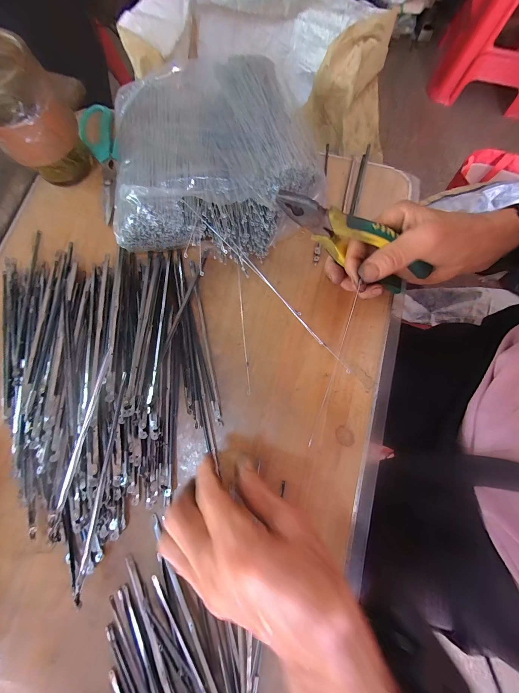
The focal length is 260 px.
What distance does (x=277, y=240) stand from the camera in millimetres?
304

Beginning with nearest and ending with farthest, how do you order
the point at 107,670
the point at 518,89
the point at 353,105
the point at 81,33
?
the point at 107,670, the point at 353,105, the point at 81,33, the point at 518,89

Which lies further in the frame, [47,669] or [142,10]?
[142,10]

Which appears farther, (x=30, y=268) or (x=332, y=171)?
(x=332, y=171)

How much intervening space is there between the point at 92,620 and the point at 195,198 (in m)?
0.402

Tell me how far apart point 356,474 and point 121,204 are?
1.180 ft

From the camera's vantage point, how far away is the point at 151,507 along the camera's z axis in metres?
0.245

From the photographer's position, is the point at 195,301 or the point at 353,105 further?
the point at 353,105

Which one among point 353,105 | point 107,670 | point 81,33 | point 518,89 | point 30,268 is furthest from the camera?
point 518,89

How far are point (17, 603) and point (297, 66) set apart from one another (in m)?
0.702

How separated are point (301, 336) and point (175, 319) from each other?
14.0 cm

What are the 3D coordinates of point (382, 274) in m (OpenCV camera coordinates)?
(0.109, -0.064, 0.229)

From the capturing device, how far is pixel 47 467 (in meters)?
0.229

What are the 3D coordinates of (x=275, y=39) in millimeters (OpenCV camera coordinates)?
(23, -423, 357)

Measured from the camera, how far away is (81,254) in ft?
1.001

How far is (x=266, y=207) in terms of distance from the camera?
0.873ft

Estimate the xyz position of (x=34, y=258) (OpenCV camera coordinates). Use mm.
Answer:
(-267, -104, 306)

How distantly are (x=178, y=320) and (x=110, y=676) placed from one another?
0.317 metres

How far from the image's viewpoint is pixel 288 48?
1.182 feet

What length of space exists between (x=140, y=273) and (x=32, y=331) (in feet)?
0.410

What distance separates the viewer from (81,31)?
56.7 cm

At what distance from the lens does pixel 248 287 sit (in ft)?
0.972

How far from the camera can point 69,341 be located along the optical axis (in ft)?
0.853
